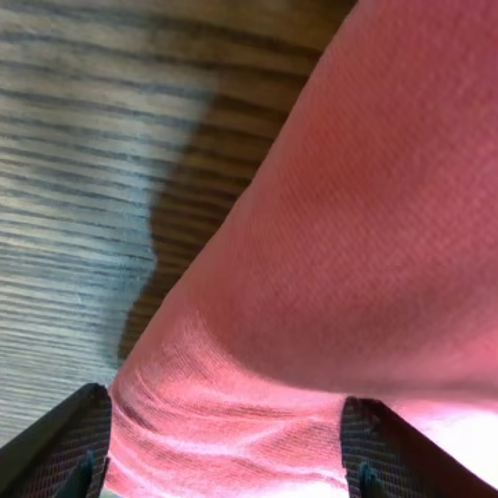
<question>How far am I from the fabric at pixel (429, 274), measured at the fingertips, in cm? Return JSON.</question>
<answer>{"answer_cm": 5.0}</answer>
